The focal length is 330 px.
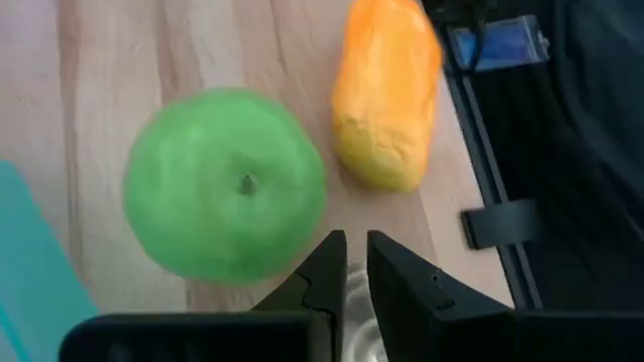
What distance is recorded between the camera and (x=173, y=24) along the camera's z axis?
0.20 meters

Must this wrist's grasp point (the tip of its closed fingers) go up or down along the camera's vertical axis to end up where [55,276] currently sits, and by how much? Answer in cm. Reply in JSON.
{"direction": "down", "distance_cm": 2.4}

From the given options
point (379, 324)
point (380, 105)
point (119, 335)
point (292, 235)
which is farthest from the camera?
point (380, 105)

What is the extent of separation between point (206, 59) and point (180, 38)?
20mm

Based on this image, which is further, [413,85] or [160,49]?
[160,49]

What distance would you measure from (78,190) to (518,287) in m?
0.26

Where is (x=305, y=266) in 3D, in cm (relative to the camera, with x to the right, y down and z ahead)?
(-0.5, 2.0, 7.8)

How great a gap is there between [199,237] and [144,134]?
0.349ft

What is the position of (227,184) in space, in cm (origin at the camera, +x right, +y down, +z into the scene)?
(-3.2, 0.0, 10.7)

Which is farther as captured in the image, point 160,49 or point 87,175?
point 160,49

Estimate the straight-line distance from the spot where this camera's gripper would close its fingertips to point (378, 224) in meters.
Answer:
0.09

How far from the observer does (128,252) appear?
6.45 inches

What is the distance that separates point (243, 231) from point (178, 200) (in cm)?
2.3

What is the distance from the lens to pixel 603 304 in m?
0.42

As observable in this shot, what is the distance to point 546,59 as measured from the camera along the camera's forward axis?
1.505 ft

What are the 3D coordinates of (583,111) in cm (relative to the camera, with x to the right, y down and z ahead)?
(35.6, -10.1, 44.4)

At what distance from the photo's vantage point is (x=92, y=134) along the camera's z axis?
0.568 ft

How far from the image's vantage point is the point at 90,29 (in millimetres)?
186

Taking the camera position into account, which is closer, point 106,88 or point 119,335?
point 119,335

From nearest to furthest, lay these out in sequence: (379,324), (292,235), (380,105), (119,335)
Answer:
(119,335)
(379,324)
(292,235)
(380,105)

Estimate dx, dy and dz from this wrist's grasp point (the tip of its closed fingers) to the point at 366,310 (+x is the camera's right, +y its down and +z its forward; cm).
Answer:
(0.9, 3.7, 3.5)

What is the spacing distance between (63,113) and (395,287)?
0.19 m

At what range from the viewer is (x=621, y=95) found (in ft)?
1.40

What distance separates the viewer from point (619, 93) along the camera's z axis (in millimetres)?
427

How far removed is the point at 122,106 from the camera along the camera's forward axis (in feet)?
0.59

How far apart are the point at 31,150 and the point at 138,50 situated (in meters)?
0.08

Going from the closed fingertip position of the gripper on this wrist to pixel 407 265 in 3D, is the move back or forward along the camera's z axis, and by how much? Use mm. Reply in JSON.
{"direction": "back", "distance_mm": 32}
